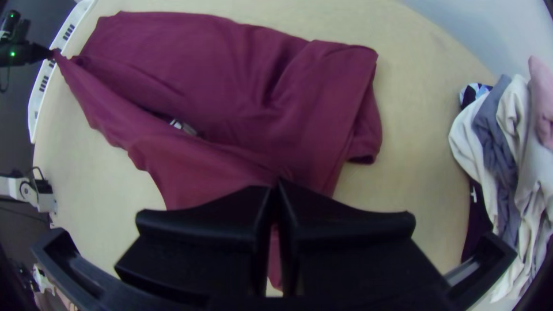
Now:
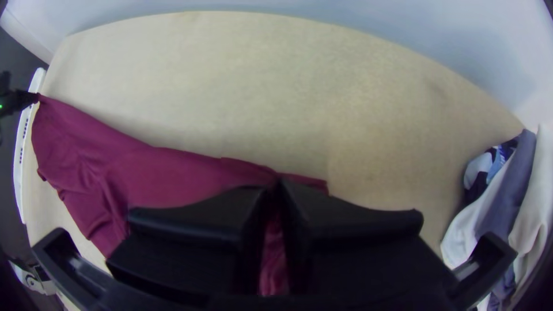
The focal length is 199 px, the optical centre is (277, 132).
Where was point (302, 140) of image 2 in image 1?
[358, 38]
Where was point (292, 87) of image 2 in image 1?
[353, 13]
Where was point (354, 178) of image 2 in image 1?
[388, 65]
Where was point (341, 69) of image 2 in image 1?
[381, 13]
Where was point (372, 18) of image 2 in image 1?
out of view
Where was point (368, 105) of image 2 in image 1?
[396, 33]
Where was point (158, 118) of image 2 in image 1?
[259, 12]
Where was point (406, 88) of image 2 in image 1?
[419, 33]
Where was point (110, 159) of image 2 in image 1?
[212, 29]
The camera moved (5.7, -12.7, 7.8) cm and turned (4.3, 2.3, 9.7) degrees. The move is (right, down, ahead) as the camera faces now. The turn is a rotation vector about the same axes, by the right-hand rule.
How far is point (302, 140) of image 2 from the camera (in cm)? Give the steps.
Same point in image 1: (358, 38)
Lens distortion: too large to triangulate
Estimated depth ≈ 15.6 cm
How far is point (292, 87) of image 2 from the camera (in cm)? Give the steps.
Same point in image 1: (353, 13)
Lens distortion: too large to triangulate
Estimated depth ≈ 16.7 cm
